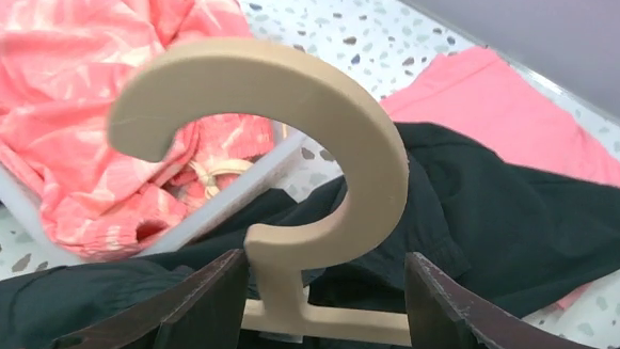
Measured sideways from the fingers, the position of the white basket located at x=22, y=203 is 9.8 in to the left.
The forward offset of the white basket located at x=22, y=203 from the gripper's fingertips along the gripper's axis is 5.2 in.
